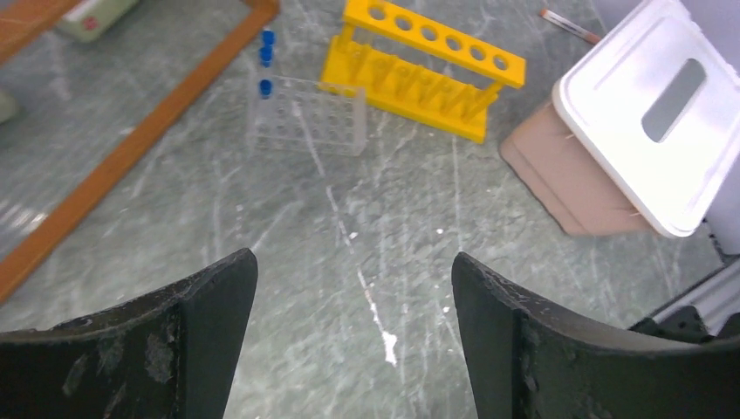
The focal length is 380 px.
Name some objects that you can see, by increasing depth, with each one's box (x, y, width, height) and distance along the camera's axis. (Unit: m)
- brown wooden strip: [0, 0, 278, 302]; 0.319 m
- blue cap: [259, 79, 13, 20]; 0.358 m
- blue cap: [259, 46, 13, 21]; 0.367 m
- white plastic lid: [552, 0, 188, 237]; 0.416 m
- yellow test tube rack: [321, 0, 205, 143]; 0.489 m

